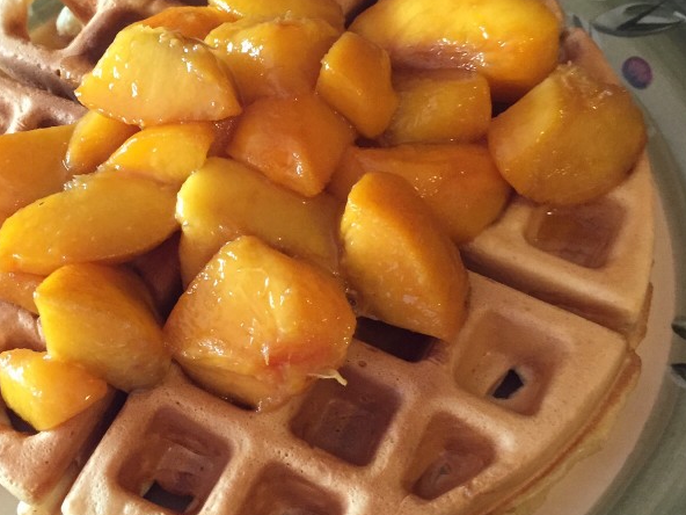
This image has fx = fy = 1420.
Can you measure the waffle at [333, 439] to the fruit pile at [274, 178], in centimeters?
5.8 centimeters.

